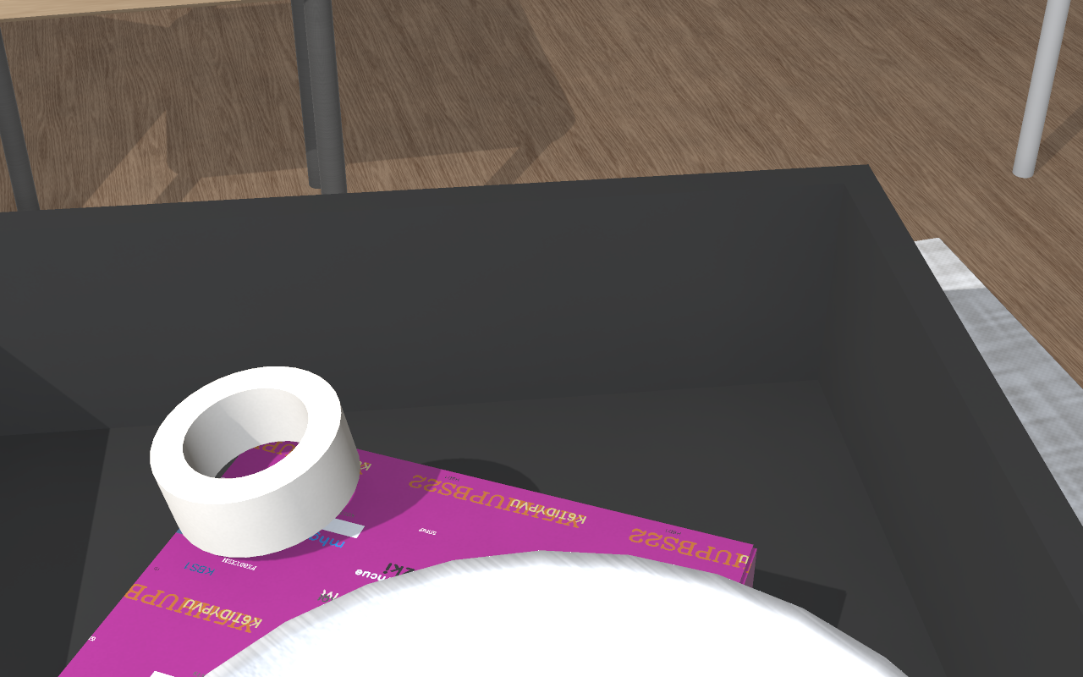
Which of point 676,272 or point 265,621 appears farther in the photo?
point 676,272

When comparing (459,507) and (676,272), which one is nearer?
(459,507)

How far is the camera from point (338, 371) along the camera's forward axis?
0.47 meters

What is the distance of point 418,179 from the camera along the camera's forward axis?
2079 millimetres

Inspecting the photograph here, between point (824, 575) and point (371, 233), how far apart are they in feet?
0.52

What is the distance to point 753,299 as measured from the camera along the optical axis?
1.535ft

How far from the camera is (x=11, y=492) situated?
44.4 cm

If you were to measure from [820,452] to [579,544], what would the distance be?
111 mm

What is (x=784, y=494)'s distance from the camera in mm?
444

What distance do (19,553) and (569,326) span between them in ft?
0.56

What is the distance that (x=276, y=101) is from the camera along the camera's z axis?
2269 mm

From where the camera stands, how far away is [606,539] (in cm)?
38.1

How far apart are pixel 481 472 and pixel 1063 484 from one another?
17.2cm

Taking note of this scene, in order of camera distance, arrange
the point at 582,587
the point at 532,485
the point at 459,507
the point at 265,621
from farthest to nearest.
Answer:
the point at 532,485
the point at 459,507
the point at 265,621
the point at 582,587

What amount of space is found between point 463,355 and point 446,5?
7.123 feet

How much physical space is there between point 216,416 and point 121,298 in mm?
71

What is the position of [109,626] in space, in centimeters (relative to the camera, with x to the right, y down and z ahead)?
(-10.1, 6.7, 35.6)

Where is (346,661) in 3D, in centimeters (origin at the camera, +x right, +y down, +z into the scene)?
(-3.4, 5.6, 26.7)

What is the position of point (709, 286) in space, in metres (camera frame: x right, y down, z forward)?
(0.051, -0.016, 0.463)

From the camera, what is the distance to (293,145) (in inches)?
84.93

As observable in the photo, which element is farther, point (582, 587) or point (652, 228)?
point (652, 228)

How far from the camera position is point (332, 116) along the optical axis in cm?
158.3

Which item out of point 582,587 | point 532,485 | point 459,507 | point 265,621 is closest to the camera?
point 582,587
